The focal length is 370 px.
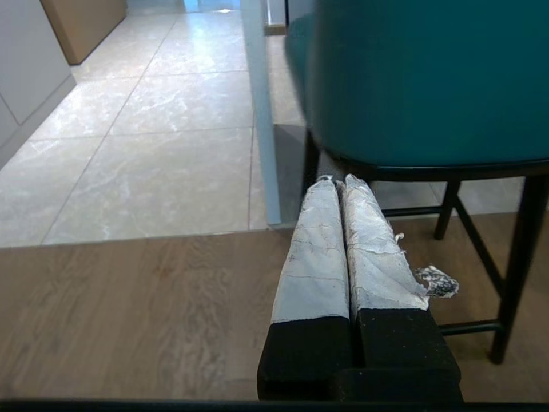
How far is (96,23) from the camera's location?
2.418m

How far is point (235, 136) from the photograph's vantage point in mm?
1511

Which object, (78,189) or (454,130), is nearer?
(454,130)

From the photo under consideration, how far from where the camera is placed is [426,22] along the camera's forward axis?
288 mm

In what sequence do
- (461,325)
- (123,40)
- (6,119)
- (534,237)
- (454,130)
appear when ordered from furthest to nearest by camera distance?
(123,40), (6,119), (461,325), (534,237), (454,130)

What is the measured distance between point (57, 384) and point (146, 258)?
0.357 metres

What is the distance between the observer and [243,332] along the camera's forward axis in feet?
2.877

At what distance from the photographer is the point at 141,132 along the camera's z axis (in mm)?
1587

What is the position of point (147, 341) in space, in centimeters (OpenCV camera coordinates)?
(-29.4, 31.6, 88.1)

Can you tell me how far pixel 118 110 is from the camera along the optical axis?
1739 millimetres

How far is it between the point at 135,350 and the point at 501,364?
821mm

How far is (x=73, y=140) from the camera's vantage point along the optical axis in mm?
1570

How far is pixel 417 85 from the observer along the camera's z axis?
0.331 m

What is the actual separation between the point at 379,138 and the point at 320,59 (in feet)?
0.325

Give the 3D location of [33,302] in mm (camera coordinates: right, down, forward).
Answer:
(-616, 250, 992)

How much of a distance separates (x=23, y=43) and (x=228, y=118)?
2.917 ft

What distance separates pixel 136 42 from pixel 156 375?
7.309ft

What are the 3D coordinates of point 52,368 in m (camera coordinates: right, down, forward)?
(-0.491, 0.362, 0.855)

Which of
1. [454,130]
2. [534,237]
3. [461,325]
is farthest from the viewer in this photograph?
[461,325]

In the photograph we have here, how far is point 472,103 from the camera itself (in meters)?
0.337

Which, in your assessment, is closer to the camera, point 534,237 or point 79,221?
point 534,237

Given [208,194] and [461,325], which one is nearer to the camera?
[461,325]

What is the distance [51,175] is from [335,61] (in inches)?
53.51
